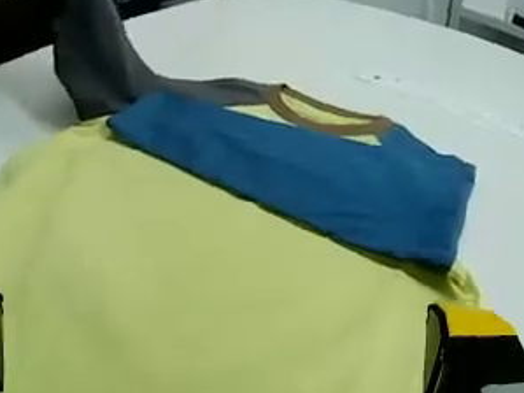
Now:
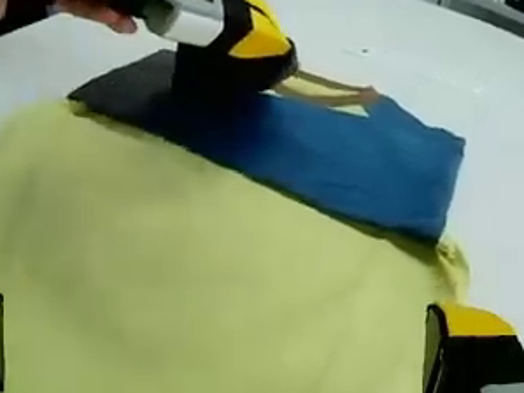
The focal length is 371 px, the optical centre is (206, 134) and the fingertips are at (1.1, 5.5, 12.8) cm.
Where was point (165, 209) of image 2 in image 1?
[182, 236]
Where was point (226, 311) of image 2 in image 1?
[243, 338]
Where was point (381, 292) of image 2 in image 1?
[395, 320]
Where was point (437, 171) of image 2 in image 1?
[448, 199]
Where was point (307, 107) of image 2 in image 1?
[320, 137]
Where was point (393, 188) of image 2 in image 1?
[406, 217]
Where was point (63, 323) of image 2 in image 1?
[80, 344]
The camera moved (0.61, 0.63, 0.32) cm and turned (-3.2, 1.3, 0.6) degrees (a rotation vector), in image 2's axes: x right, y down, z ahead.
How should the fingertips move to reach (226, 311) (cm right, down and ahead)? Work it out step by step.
Match in image 1: (243, 338)
Lens distortion: too large to triangulate
Depth by eye ≈ 16.8 cm
Right of the camera ≈ 1.0 cm
Down from the camera ≈ 8.7 cm
Offset = (right, down, depth) - fingertips = (1.0, 8.7, 16.8) - (1.1, 5.5, 12.8) = (-0.1, 3.2, 4.0) cm
If I closed now, would that point be between the fingertips? no
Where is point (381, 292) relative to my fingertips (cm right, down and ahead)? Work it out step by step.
Match in image 1: (395, 320)
Lens distortion: too large to triangulate
Depth by eye ≈ 17.3 cm
Right of the camera ≈ 9.5 cm
Down from the camera ≈ 8.6 cm
Offset = (right, down, depth) - fingertips = (9.5, 8.6, 17.3) - (1.1, 5.5, 12.8) = (8.4, 3.1, 4.5) cm
If I closed now, would that point be between the fingertips? no
